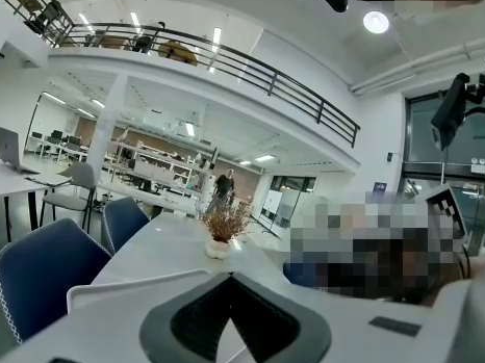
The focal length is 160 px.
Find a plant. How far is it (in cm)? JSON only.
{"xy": [226, 222], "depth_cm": 60.3}
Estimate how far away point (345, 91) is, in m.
3.221
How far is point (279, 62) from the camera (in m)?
2.771
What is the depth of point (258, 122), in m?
2.786
